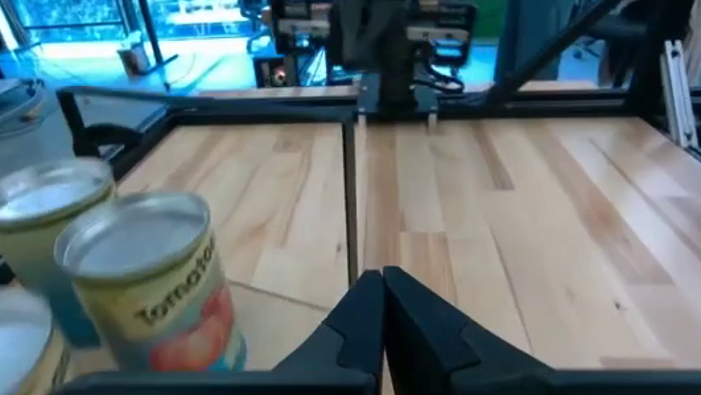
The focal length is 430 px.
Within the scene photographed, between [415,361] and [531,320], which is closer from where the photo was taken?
[415,361]

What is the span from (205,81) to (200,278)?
11.694ft

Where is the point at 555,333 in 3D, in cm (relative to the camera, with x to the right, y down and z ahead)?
(14.7, 9.8, 30.5)

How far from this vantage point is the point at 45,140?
2.805m

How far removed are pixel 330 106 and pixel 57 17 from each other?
13.937 feet

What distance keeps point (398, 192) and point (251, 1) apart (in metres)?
3.543

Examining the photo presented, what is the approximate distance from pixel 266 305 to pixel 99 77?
4.182m

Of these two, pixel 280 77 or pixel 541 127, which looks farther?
pixel 280 77

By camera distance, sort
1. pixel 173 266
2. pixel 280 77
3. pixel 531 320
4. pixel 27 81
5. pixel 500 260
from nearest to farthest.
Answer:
1. pixel 173 266
2. pixel 531 320
3. pixel 500 260
4. pixel 280 77
5. pixel 27 81

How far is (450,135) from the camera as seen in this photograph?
61.4cm

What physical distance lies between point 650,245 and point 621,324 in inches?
4.59

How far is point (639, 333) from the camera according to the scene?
303 millimetres

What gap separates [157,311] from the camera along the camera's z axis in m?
0.179

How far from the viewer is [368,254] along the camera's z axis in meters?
0.393

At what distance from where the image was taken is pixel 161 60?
146.33 inches

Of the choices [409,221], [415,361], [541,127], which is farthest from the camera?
[541,127]

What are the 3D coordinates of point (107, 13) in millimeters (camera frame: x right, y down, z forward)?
(-2148, -1622, 3743)

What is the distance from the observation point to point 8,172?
7.938 ft

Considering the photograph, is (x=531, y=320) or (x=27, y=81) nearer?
(x=531, y=320)

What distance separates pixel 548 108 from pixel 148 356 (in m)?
0.639

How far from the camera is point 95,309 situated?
0.575 feet

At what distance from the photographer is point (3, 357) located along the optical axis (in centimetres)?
13.0

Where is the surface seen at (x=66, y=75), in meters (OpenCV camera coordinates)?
(-2.533, -1.084, 3.750)
